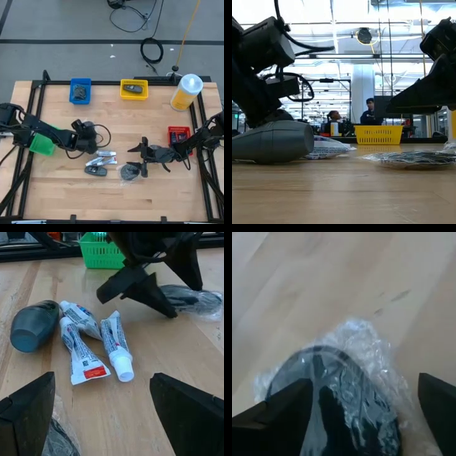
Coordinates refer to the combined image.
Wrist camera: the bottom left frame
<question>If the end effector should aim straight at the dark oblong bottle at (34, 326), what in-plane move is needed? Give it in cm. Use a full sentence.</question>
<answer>Getting the TCP in line with the dark oblong bottle at (34, 326) takes 6.1 cm to the left and 0.1 cm up.</answer>
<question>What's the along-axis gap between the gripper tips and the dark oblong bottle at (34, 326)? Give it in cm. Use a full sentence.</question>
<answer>Projected onto the approach axis, the distance from the fingertips to the dark oblong bottle at (34, 326) comes to 10.7 cm.</answer>
